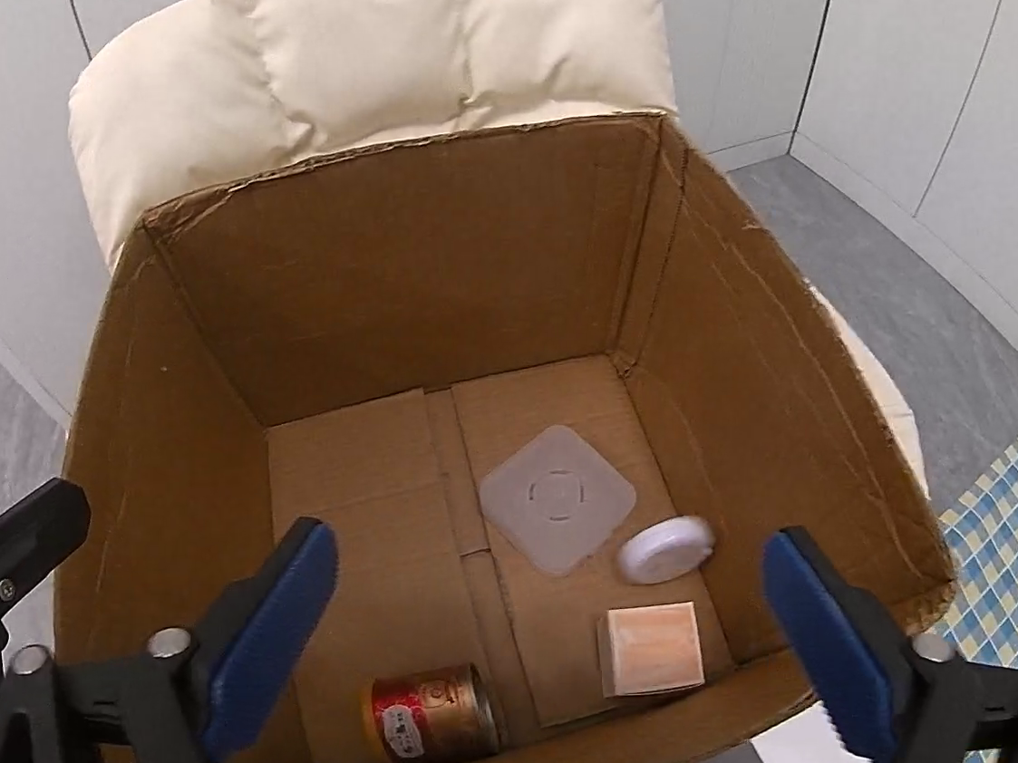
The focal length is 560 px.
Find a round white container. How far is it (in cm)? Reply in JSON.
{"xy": [666, 548], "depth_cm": 32.4}
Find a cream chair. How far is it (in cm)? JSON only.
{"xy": [381, 45], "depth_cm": 37.7}
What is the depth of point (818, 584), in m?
0.085
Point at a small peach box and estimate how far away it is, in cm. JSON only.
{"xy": [652, 648], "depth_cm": 27.8}
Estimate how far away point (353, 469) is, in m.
0.382
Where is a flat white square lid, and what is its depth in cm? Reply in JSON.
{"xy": [555, 497], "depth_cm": 35.0}
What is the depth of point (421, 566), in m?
0.346
